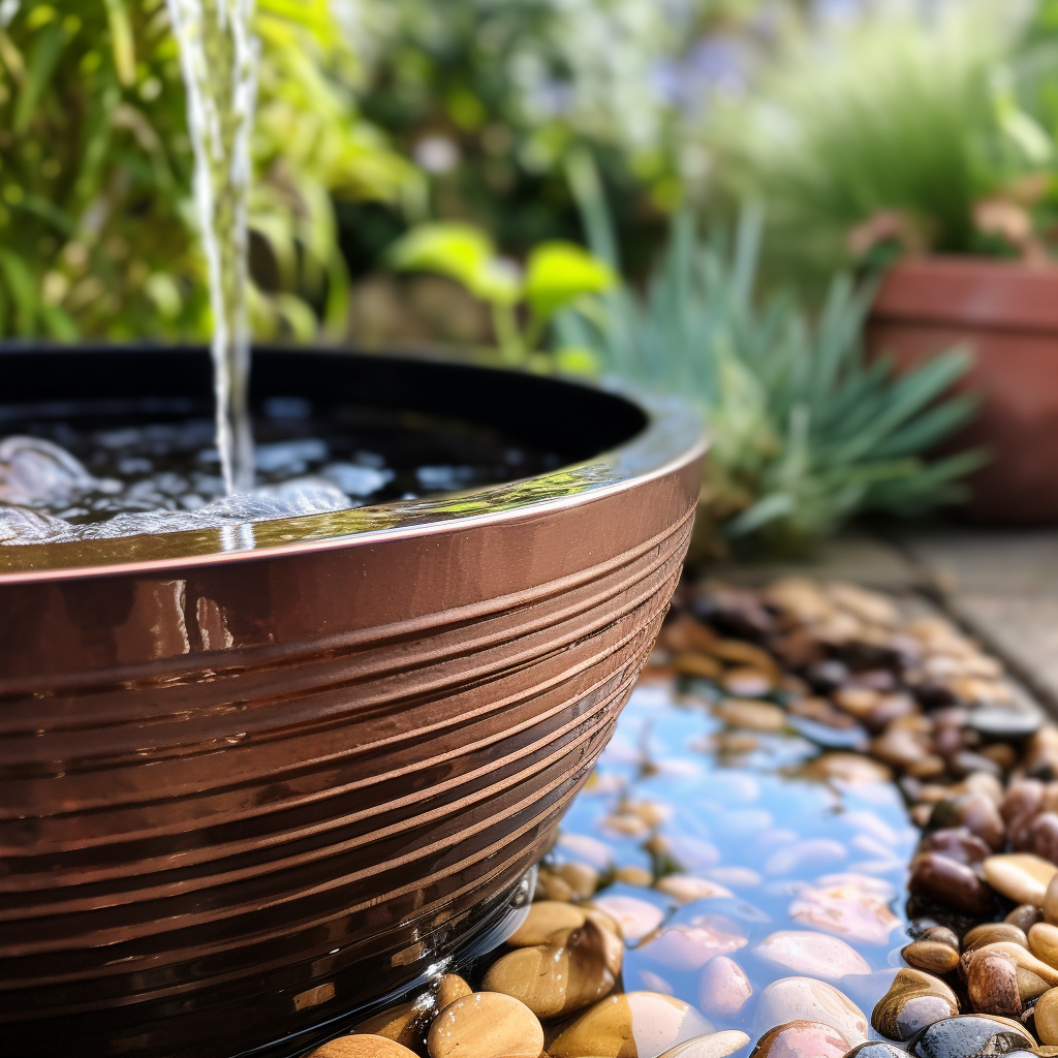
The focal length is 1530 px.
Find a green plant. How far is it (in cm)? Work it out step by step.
Position in the image: (778, 390)
Edge pixels: (587, 212), (950, 500)
Apparent size = √((950 − 587)² + (500 − 212)²) = 463 px
Physical size ≈ 34.9 cm
Depth = focal length × physical size / apparent size = 1530 × 34.9 / 463 = 115.3 cm
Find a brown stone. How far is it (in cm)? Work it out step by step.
Position in the image: (913, 1004)
Edge pixels: (871, 1023), (948, 987)
Apparent size = √((948 − 871)² + (1023 − 987)²) = 85 px
Physical size ≈ 3.3 cm
Depth = focal length × physical size / apparent size = 1530 × 3.3 / 85 = 59.4 cm
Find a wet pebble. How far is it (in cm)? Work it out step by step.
Position in the image: (559, 971)
Edge pixels: (485, 990), (622, 954)
Apparent size = √((622 − 485)² + (990 − 954)²) = 142 px
Physical size ≈ 5.6 cm
Depth = focal length × physical size / apparent size = 1530 × 5.6 / 142 = 60.3 cm
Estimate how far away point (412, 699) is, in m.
0.514
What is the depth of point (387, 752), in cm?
51.6
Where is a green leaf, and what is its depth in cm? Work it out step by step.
Position in the image: (458, 259)
Edge pixels: (402, 237), (521, 284)
Apparent size = √((521 − 402)² + (284 − 237)²) = 128 px
Physical size ≈ 10.2 cm
Depth = focal length × physical size / apparent size = 1530 × 10.2 / 128 = 121.9 cm
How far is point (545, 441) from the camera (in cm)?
76.4
